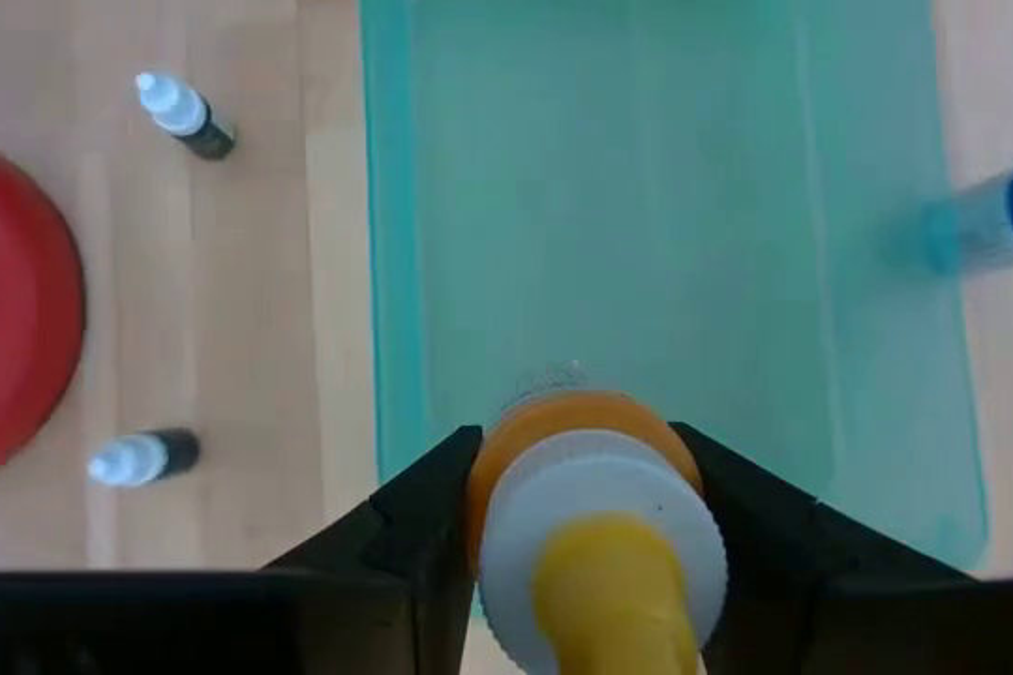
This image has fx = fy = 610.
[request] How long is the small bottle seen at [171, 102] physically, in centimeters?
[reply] Approx. 4.2 cm
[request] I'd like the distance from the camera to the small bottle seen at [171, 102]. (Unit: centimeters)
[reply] Approx. 21.2 cm
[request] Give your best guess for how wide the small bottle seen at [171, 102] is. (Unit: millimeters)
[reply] Approx. 18 mm
